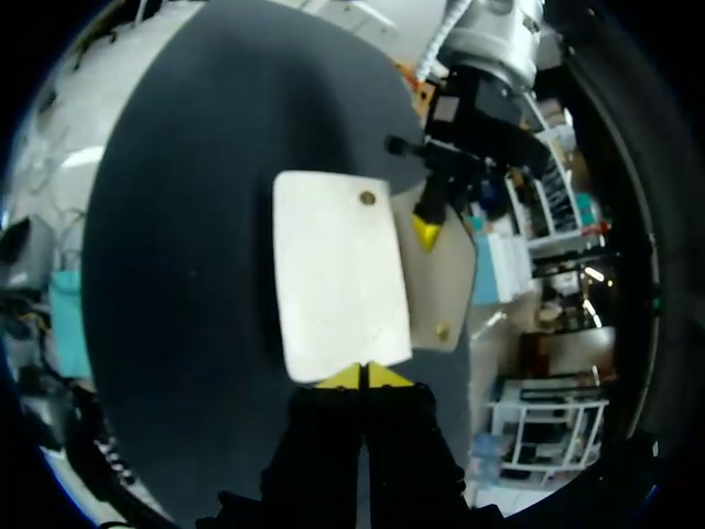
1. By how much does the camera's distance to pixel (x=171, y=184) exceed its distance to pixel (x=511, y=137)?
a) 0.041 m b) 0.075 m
a) 0.041 m
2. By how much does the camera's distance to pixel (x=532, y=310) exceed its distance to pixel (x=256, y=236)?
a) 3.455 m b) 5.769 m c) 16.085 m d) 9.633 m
a) 3.455 m
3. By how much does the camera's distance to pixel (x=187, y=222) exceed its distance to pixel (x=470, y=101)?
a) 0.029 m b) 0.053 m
b) 0.053 m
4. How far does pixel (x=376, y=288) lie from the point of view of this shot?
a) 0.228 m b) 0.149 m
a) 0.228 m
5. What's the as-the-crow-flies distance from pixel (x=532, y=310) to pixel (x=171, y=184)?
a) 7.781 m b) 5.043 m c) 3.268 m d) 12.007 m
b) 5.043 m
